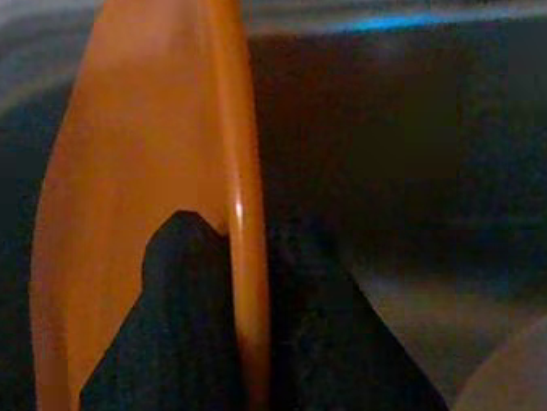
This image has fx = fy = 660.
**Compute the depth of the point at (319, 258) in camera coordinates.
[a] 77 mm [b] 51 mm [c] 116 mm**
a

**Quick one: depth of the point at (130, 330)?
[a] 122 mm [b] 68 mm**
b

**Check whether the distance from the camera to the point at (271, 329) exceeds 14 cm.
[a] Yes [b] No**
b

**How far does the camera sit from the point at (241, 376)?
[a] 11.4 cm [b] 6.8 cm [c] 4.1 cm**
b

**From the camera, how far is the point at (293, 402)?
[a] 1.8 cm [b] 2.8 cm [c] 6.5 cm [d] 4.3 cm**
c

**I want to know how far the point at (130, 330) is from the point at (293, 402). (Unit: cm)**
1.9 cm.

